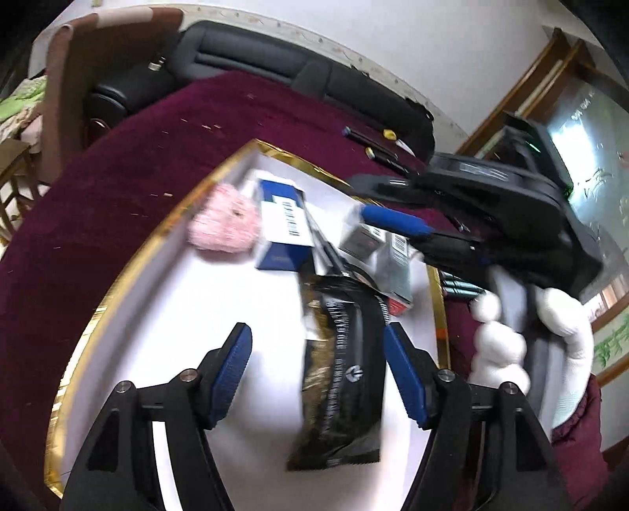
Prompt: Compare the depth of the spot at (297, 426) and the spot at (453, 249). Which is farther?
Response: the spot at (453, 249)

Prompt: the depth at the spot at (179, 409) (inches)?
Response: 2.2 in

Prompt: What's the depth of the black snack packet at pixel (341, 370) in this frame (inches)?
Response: 5.4 in

